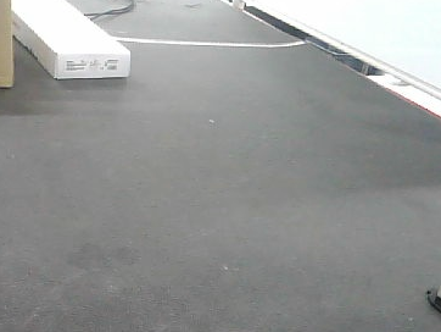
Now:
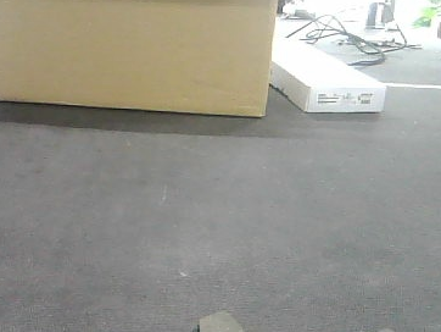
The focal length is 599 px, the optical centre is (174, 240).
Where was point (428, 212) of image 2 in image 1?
[163, 199]
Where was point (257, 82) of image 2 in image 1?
[0, 51]
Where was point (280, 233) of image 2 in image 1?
[28, 240]
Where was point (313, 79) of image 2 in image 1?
[60, 44]
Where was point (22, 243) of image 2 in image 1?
out of view
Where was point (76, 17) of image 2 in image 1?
out of view
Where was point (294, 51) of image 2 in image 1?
[40, 5]
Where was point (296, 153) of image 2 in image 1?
[45, 134]
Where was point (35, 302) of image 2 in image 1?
out of view
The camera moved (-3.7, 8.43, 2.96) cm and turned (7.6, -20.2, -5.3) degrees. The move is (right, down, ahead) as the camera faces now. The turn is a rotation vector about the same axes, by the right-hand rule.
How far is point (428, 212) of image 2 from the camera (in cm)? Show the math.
Same point in image 1: (163, 199)
Lens distortion: small
Corrected for the turn = (163, 199) rotated by (-7.6, 20.2, 5.3) degrees = (382, 289)
Shift in y = 289 - 212 = 77 px
Pixels from centre = 289 - 240 = 49 px
Depth = (focal length * move down - pixels from centre * move ahead) / shift = (599 * 8.43 - 49 * 2.96) / 77 = (5049.57 - 145.04) / 77 = 4904.53 / 77 = 63.7 cm
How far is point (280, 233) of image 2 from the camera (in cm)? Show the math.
Same point in image 1: (28, 240)
Lens distortion: small
Corrected for the turn = (28, 240) rotated by (-7.6, 20.2, 5.3) degrees = (239, 316)
Shift in y = 316 - 233 = 83 px
Pixels from centre = 316 - 240 = 76 px
Depth = (focal length * move down - pixels from centre * move ahead) / shift = (599 * 8.43 - 76 * 2.96) / 83 = (5049.57 - 224.96) / 83 = 4824.61 / 83 = 58.1 cm
